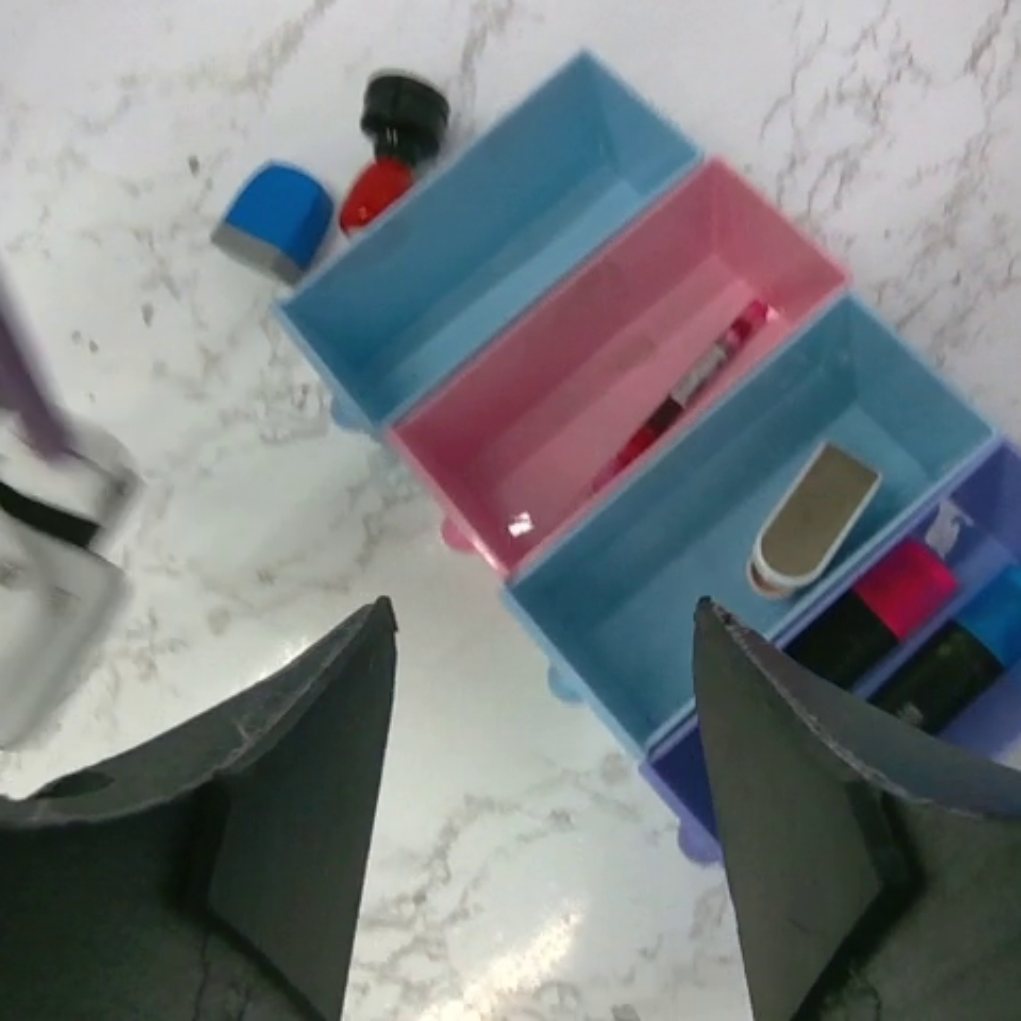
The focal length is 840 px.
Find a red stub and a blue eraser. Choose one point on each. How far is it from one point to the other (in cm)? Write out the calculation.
Red stub: pixel (383, 179), depth ≈ 38.5 cm
Blue eraser: pixel (275, 224), depth ≈ 39.9 cm
Offset across the image ≈ 5.7 cm
Depth offset = 39.9 - 38.5 = 1.4 cm
Total distance = √(offset across the image² + depth offset²) = √(5.7² + 1.4²) = 5.9 cm
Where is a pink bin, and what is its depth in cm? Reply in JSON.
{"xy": [511, 441], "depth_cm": 37.6}
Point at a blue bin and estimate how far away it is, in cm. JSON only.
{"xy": [503, 222], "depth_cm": 38.4}
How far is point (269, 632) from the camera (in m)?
0.382
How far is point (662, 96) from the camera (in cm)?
40.5
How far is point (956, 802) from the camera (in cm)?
6.4
